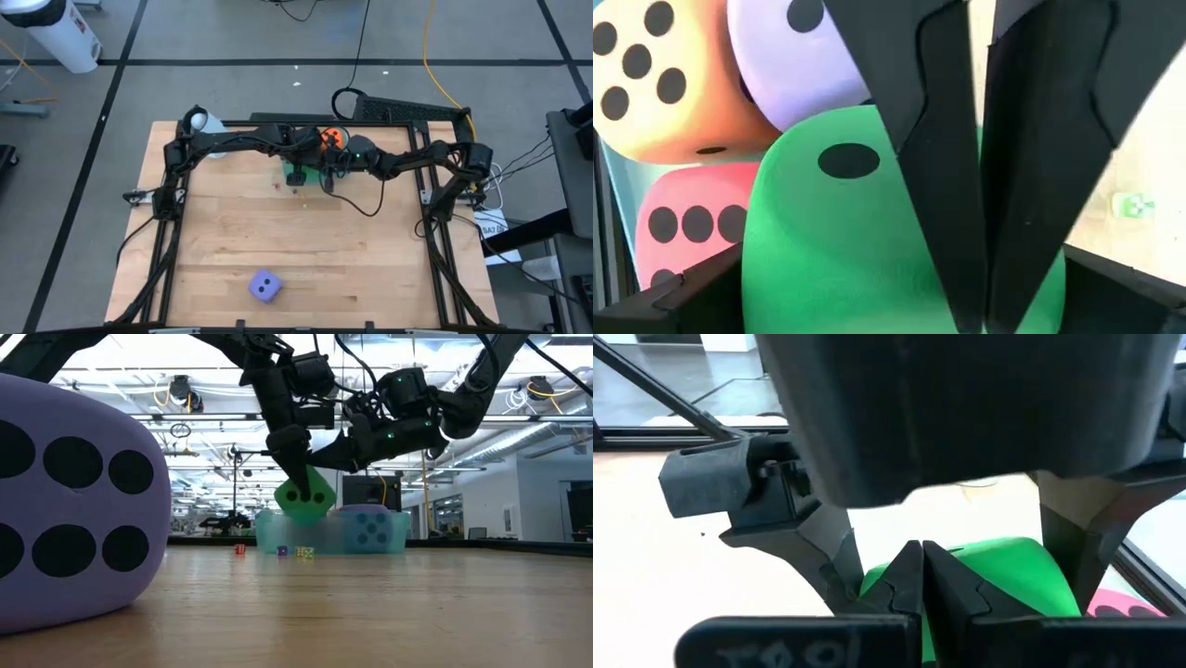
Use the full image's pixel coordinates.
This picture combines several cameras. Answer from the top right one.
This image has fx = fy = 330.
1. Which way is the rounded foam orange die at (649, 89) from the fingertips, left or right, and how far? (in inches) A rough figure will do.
Something like 4 in to the left.
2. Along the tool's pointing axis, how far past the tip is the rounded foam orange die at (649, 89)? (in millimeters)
It's 55 mm.
